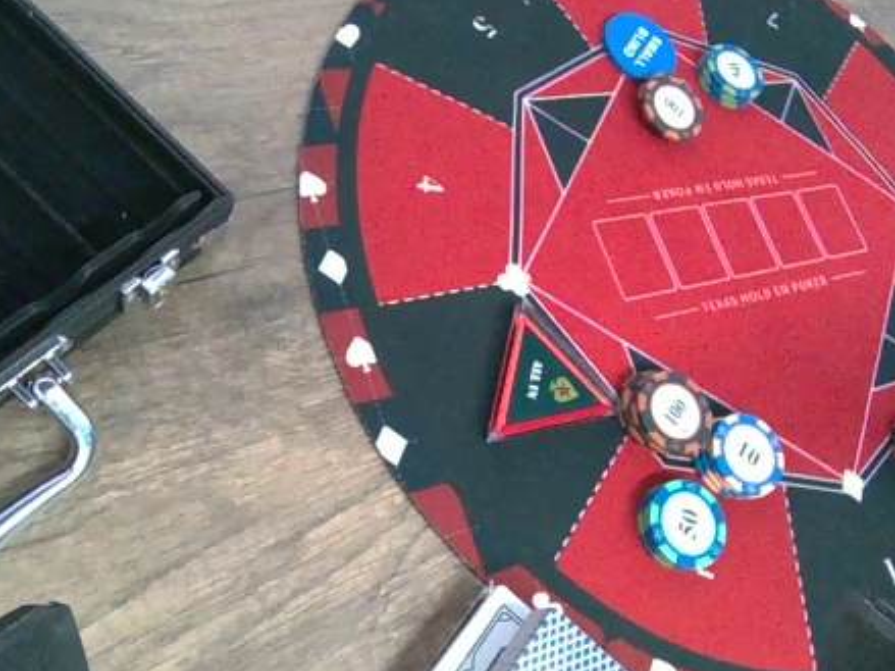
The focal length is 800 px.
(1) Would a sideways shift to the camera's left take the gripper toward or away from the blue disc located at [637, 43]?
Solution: away from
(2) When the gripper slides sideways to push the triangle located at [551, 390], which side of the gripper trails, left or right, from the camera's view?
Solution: left
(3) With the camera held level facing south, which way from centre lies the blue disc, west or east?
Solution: west
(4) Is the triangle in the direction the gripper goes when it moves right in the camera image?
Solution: yes
